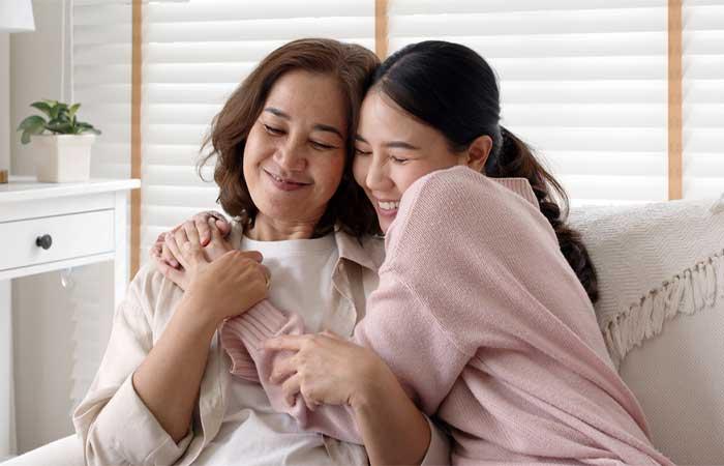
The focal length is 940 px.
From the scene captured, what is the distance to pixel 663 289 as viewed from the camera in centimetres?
150

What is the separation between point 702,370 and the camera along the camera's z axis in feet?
4.73

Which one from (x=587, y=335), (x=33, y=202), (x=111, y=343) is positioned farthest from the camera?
(x=33, y=202)

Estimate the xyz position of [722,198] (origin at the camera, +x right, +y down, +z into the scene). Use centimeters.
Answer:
(59, -6, 154)

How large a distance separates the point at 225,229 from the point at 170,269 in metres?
0.14

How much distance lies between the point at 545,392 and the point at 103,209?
171 cm

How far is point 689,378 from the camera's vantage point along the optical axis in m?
1.45

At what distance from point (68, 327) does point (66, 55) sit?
0.88 m

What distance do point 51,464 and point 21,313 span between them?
1783 millimetres

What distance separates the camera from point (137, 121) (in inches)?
120

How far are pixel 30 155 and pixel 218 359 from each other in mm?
1837

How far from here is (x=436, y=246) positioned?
1.24 metres

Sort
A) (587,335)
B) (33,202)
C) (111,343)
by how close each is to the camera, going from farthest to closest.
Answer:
(33,202) → (111,343) → (587,335)

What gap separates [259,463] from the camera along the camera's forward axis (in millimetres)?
1386

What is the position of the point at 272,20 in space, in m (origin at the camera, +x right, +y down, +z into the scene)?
(-0.27, -0.65, 2.89)

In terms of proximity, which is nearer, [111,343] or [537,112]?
[111,343]

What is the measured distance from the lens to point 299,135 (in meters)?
1.54

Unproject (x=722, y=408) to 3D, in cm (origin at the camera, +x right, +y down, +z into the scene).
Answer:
(54, 26, 142)

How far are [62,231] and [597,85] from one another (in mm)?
1486

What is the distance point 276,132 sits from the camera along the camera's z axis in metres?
1.56

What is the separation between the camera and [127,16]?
9.89ft

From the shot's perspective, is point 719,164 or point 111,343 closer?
point 111,343

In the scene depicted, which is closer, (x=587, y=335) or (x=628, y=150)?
(x=587, y=335)
